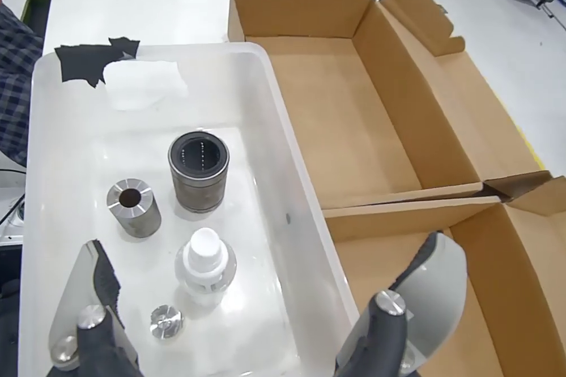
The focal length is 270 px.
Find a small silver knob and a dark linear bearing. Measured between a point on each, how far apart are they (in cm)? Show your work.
Small silver knob: at (166, 322), depth ≈ 20.2 cm
Dark linear bearing: at (199, 172), depth ≈ 22.3 cm
Gap across the image ≈ 11.7 cm
Depth gap = 22.3 - 20.2 = 2.1 cm
Total distance = sqrt(gap across the image^2 + depth gap^2) = sqrt(11.7^2 + 2.1^2) = 11.9 cm
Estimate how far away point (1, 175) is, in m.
0.550
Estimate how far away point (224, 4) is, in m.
0.425
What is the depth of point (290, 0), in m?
0.360
